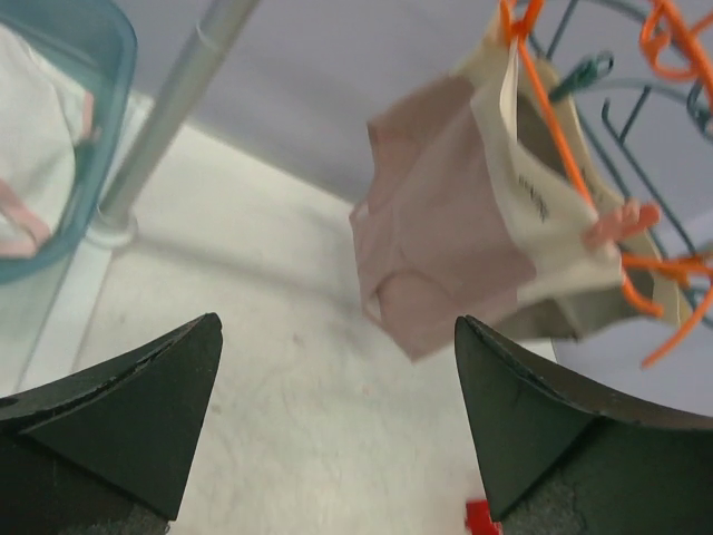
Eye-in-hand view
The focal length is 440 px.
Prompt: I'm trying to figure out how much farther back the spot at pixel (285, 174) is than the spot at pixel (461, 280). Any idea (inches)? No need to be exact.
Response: 10 in

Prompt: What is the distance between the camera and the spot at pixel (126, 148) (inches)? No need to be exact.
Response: 19 in

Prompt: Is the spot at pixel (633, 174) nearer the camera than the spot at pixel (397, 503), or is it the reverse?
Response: the spot at pixel (397, 503)

